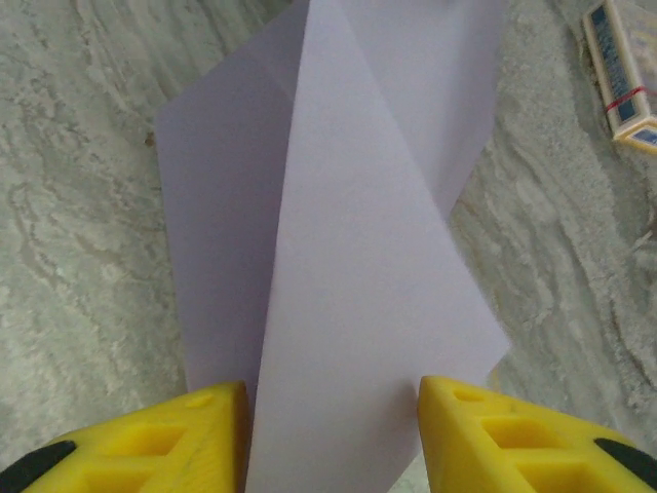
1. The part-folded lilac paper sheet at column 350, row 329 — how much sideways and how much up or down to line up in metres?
0.003 metres right, then 0.020 metres up
